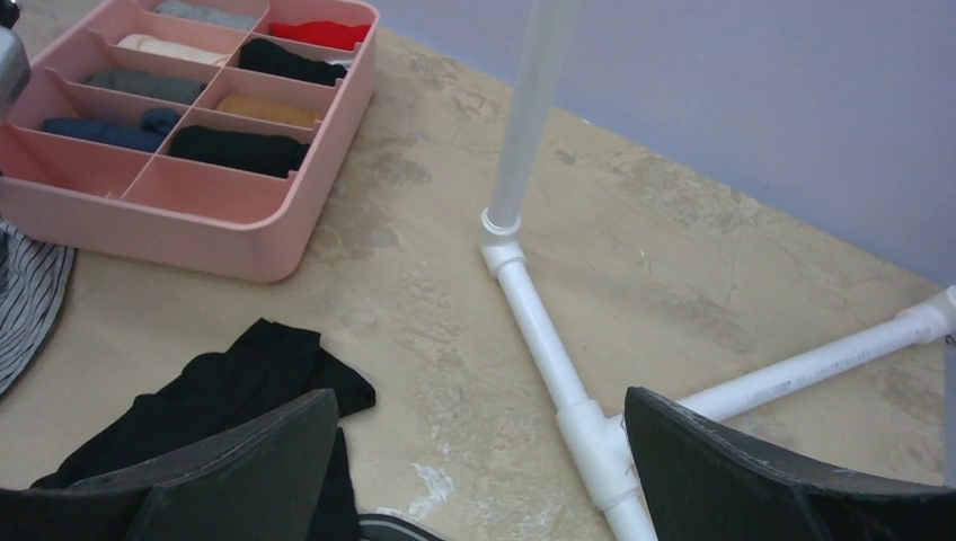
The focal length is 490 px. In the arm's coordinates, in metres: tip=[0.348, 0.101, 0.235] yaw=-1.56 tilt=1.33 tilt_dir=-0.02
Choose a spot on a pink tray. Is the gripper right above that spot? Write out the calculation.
Pink tray: at (100, 200)
Where the gripper would land: (443, 514)
Gap right in the image: about -0.238 m
Gap up in the image: about 0.175 m
Image right, in the arm's axes = (cos(yaw), sin(yaw)) = (cos(-1.56), sin(-1.56)) = (0.011, -1.000)
Image up, in the arm's axes = (-sin(yaw), cos(yaw)) = (1.000, 0.011)
Move = gap right * image right + gap up * image up = -0.238 * (0.011, -1.000) + 0.175 * (1.000, 0.011) = (0.172, 0.240) m
Goal = tip + move = (0.348, 0.101) + (0.172, 0.240) = (0.520, 0.341) m
Distance to move = sqrt(0.172^2 + 0.240^2) = 0.295 m
Lined up (within 0.02 m)? 0.295 >= 0.02, so no
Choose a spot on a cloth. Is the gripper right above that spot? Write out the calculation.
Cloth: at (267, 154)
Where the gripper would land: (443, 514)
Gap right in the image: about -0.157 m
Gap up in the image: about 0.259 m
Image right, in the arm's axes = (cos(yaw), sin(yaw)) = (cos(-1.56), sin(-1.56)) = (0.011, -1.000)
Image up, in the arm's axes = (-sin(yaw), cos(yaw)) = (1.000, 0.011)
Move = gap right * image right + gap up * image up = -0.157 * (0.011, -1.000) + 0.259 * (1.000, 0.011) = (0.257, 0.160) m
Goal = tip + move = (0.348, 0.101) + (0.257, 0.160) = (0.605, 0.261) m
Distance to move = sqrt(0.257^2 + 0.160^2) = 0.303 m
Lined up (within 0.02 m)? 0.303 >= 0.02, so no
